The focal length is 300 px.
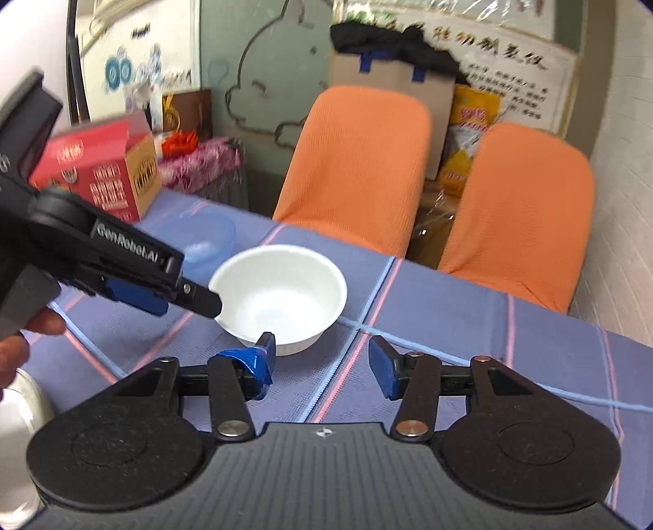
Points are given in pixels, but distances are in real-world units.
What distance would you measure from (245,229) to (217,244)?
67 mm

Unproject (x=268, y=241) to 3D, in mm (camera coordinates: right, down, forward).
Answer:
(-72, -30, 376)

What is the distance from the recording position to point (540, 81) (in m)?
0.728

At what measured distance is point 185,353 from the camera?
24.3 cm

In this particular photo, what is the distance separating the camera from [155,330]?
0.258m

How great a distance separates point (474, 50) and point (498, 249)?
74.2 cm

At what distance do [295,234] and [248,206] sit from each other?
1410 mm

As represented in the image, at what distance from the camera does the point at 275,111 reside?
1.328m

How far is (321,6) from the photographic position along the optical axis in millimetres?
925

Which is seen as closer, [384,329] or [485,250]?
[384,329]

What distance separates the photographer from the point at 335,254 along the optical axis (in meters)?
0.364

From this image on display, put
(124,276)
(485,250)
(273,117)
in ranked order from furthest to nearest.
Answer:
(273,117)
(485,250)
(124,276)

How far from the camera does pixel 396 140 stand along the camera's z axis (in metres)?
0.665

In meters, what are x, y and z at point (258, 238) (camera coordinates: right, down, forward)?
(-0.086, -0.035, 0.382)

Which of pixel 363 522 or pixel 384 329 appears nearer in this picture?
pixel 363 522

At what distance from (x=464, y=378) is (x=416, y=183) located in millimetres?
652

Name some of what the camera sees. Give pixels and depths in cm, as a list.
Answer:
- blue bowl (208,241): 34.3 cm
- white bowl (282,296): 28.9 cm
- red carton (102,171): 33.7 cm

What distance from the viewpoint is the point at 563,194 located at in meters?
0.563
